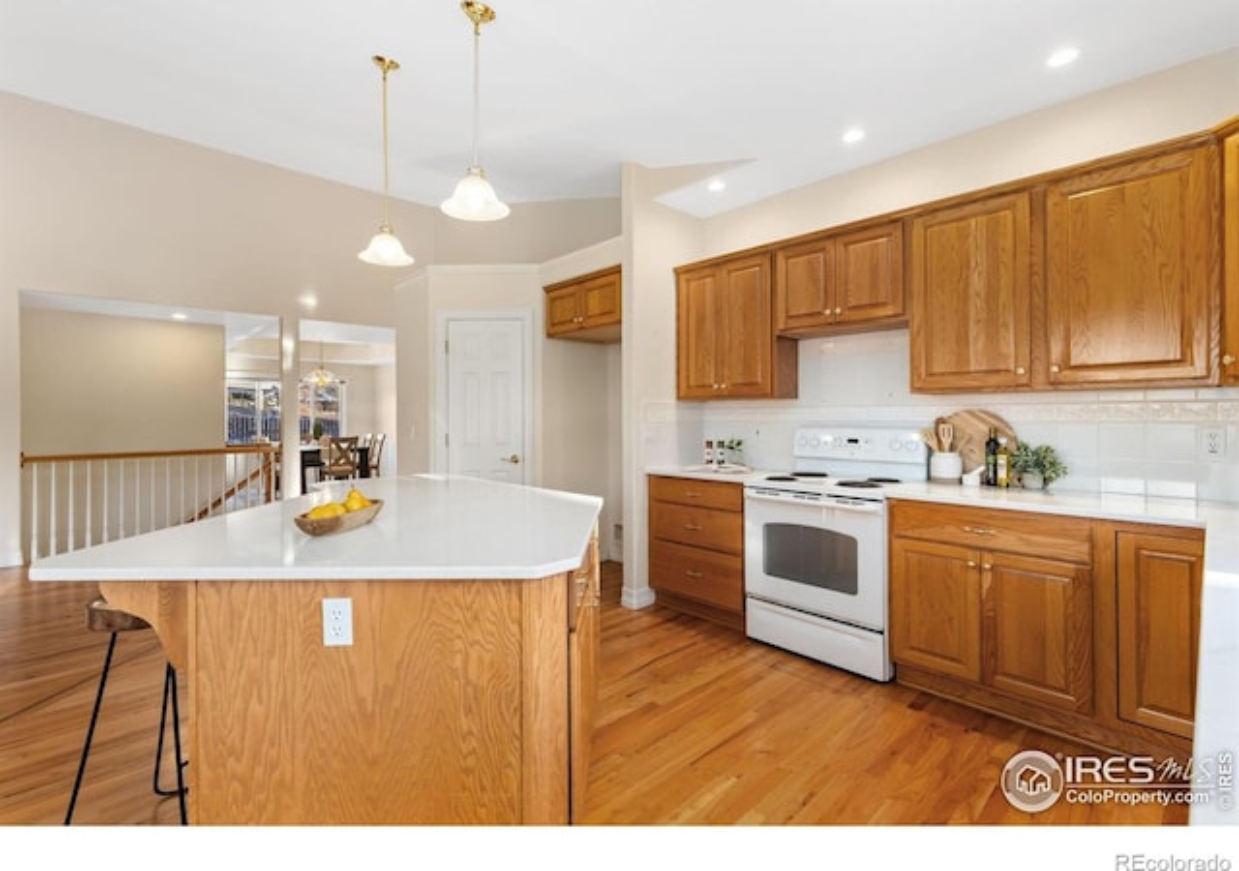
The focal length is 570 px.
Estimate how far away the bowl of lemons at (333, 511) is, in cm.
167.5
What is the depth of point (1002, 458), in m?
2.691
